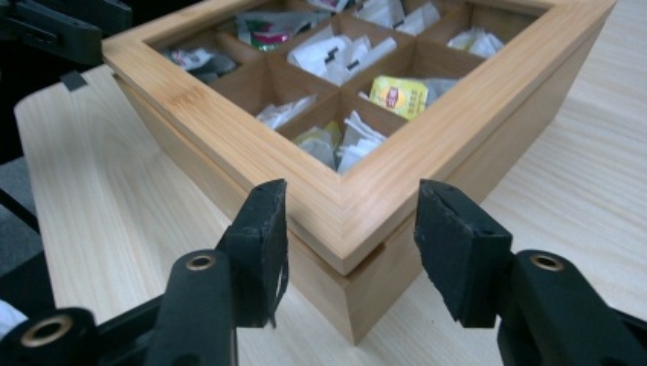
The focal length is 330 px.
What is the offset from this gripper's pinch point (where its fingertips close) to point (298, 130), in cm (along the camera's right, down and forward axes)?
(-2.2, -3.4, 6.1)

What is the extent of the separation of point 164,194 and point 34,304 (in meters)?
0.163

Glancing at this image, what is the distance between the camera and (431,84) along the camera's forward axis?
0.633ft

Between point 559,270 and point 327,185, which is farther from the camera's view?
point 327,185

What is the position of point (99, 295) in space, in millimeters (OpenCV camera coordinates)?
(-138, 70, 204)

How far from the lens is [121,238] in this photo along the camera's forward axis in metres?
0.230

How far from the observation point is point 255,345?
0.567 feet

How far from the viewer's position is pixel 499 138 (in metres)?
0.164

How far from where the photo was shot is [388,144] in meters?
0.130

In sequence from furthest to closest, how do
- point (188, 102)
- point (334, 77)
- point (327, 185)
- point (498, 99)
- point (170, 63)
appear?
point (334, 77) > point (170, 63) > point (188, 102) > point (498, 99) > point (327, 185)

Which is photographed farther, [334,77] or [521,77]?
[334,77]

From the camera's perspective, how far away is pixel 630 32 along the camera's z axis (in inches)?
12.46

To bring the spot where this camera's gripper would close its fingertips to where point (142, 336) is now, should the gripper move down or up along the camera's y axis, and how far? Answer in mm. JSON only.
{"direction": "down", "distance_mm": 22}

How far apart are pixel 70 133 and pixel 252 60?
228mm

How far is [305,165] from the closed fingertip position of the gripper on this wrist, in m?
0.020

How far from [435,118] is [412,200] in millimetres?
52

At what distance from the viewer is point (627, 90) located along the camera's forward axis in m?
0.264

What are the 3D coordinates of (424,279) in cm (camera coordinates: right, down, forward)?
(5.7, 5.4, 18.4)

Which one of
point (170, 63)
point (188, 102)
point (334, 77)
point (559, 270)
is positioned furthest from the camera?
point (334, 77)

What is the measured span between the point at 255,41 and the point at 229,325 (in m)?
0.255

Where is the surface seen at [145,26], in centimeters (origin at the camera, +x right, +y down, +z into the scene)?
(-12.4, -10.9, 23.0)

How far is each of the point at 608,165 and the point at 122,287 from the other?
324 millimetres

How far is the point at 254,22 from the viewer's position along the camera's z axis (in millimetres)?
261

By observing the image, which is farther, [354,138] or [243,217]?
[354,138]

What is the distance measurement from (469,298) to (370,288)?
0.055 meters

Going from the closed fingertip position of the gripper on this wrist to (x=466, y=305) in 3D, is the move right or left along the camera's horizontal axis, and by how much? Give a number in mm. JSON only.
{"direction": "right", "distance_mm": 22}

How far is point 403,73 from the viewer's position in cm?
21.3
